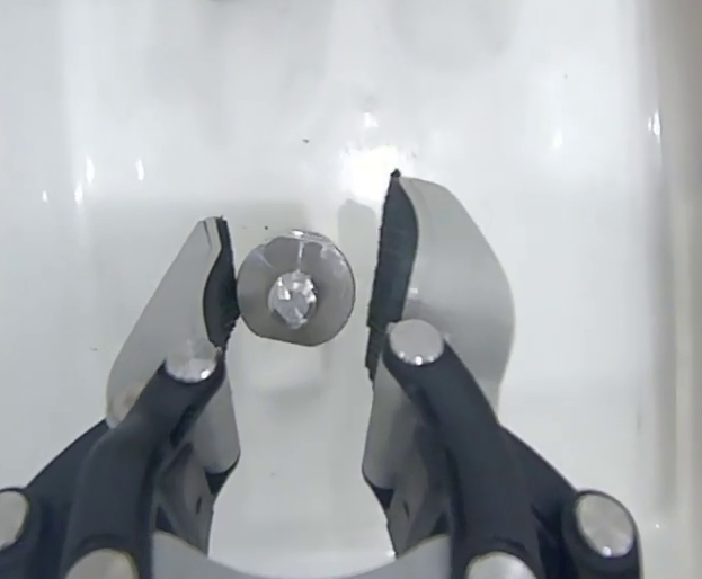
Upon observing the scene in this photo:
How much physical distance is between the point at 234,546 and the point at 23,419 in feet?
0.241

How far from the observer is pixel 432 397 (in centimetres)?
8.4

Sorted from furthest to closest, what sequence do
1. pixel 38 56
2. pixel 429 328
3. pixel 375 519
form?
pixel 375 519
pixel 38 56
pixel 429 328

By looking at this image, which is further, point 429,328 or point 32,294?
point 32,294

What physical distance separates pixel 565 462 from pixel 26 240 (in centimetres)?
17.4

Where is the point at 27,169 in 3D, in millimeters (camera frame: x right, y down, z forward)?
(-94, -34, 147)

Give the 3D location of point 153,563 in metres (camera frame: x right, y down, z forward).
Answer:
(-0.023, 0.031, 0.064)

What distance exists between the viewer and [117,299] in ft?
0.510

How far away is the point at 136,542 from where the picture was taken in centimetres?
6.4

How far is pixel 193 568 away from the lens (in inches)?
2.51

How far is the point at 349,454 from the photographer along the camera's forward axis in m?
0.167

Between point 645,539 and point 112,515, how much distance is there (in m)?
0.171

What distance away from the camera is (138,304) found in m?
0.156

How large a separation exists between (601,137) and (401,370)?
112 mm

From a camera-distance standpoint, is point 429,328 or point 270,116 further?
point 270,116

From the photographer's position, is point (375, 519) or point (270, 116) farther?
point (375, 519)

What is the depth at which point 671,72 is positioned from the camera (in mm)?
149

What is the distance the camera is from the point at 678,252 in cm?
15.9

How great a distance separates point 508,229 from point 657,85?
6.1cm

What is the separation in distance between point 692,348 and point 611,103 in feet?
0.250

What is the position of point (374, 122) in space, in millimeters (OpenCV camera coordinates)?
(6, -48, 153)

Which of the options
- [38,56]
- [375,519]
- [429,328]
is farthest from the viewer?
[375,519]

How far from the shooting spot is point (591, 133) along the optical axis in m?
0.157
